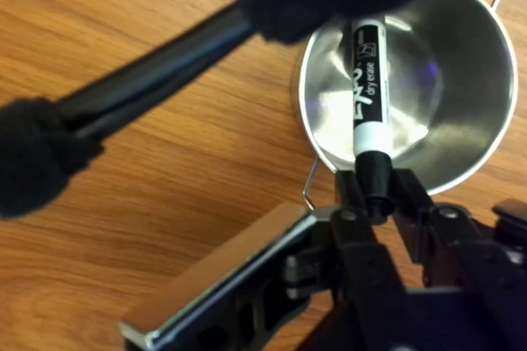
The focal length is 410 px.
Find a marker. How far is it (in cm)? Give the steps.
Location: (371, 136)
Edges: (354, 121), (388, 120)
Size in pixels = √((388 − 354)² + (121 − 120)²) = 34 px
True size ≈ 1.4 cm
Distance = focal length × true size ÷ size in pixels = 410 × 1.4 ÷ 34 = 16.9 cm
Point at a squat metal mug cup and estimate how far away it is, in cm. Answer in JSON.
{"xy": [451, 52], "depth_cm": 21.8}
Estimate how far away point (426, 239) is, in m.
0.125
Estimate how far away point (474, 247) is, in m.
0.105
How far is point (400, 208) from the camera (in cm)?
14.6
